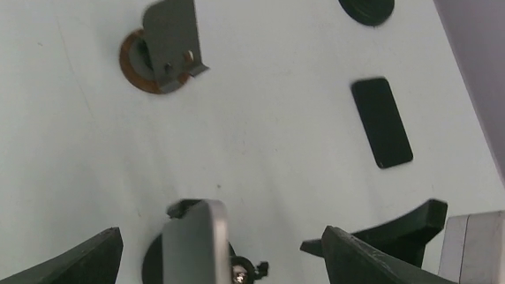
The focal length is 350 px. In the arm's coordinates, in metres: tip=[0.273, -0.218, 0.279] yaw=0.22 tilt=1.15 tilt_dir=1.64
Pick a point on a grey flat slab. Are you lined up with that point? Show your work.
Grey flat slab: pixel (196, 269)
Going straight down, the gripper lands at: (201, 236)
Error right in the picture ≈ 0.004 m
Error up in the picture ≈ -0.016 m
Picture right, in the arm's axes = (cos(yaw), sin(yaw)) = (cos(0.22), sin(0.22)) = (0.976, 0.218)
Picture up, in the arm's axes = (-sin(yaw), cos(yaw)) = (-0.218, 0.976)
Move = error right × picture right + error up × picture up = 0.004 × (0.976, 0.218) + (-0.016) × (-0.218, 0.976) = (0.007, -0.015) m
Target = tip + move = (0.273, -0.218) + (0.007, -0.015) = (0.280, -0.233) m
Distance to move = √(0.007² + (-0.015)²) = 0.017 m
Lined up (within 0.02 m)? 0.017 < 0.02, so yes
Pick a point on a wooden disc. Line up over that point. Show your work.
Wooden disc: pixel (130, 65)
Going straight down, the gripper lands at: (201, 236)
Error right in the picture ≈ -0.037 m
Error up in the picture ≈ 0.233 m
Picture right, in the arm's axes = (cos(yaw), sin(yaw)) = (cos(0.22), sin(0.22)) = (0.976, 0.218)
Picture up, in the arm's axes = (-sin(yaw), cos(yaw)) = (-0.218, 0.976)
Move = error right × picture right + error up × picture up = -0.037 × (0.976, 0.218) + 0.233 × (-0.218, 0.976) = (-0.087, 0.219) m
Target = tip + move = (0.273, -0.218) + (-0.087, 0.219) = (0.186, 0.001) m
Distance to move = √((-0.087)² + 0.219²) = 0.236 m
Lined up before moving (within 0.02 m)? 0.236 ≥ 0.02, so no
